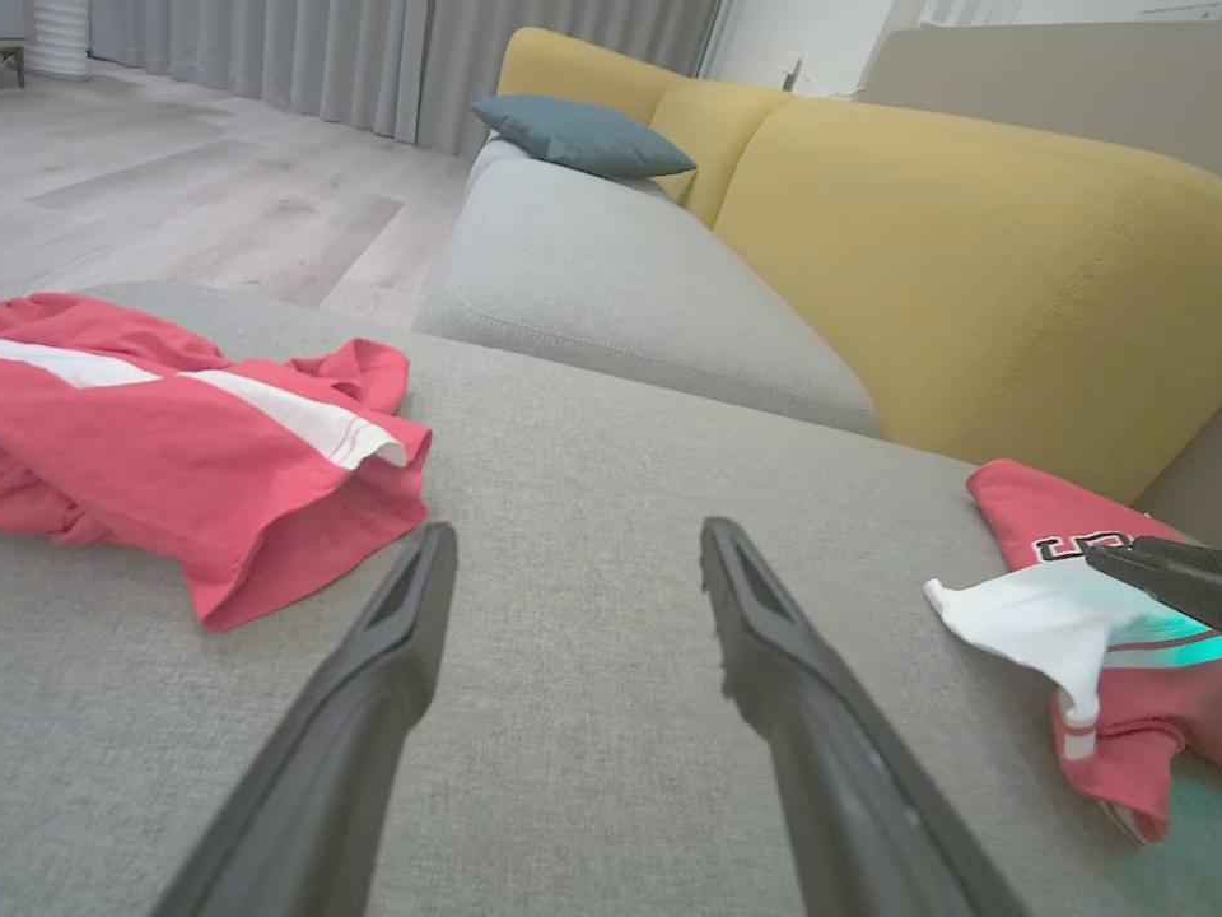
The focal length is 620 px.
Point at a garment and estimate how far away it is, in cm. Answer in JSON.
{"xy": [50, 415], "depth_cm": 19.1}
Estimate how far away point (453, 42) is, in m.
3.156
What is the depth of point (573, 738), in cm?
21.1
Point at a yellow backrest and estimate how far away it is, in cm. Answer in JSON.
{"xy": [1035, 275], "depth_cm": 62.9}
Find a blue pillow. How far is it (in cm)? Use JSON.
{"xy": [577, 135], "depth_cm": 156.4}
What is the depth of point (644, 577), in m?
0.280
